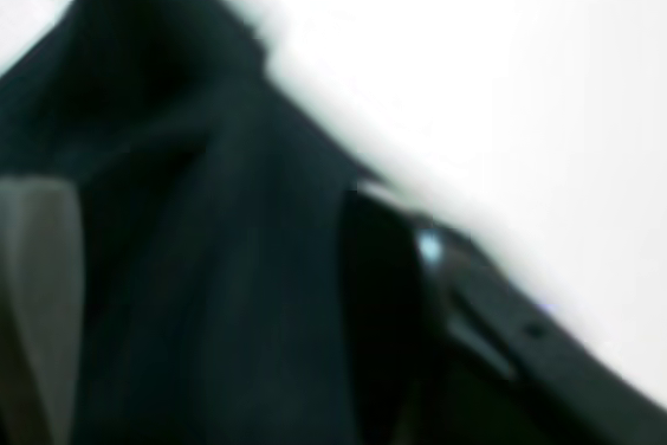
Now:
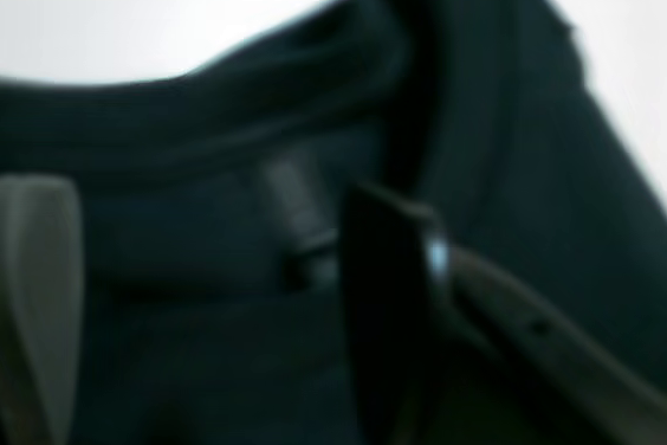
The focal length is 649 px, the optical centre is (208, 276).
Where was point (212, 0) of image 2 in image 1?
out of view
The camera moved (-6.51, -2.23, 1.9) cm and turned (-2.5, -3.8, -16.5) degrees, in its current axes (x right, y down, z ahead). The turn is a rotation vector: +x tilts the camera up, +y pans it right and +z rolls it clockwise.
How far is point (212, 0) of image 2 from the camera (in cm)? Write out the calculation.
Same point in image 1: out of view, so can't triangulate
Depth ≈ 23.4 cm
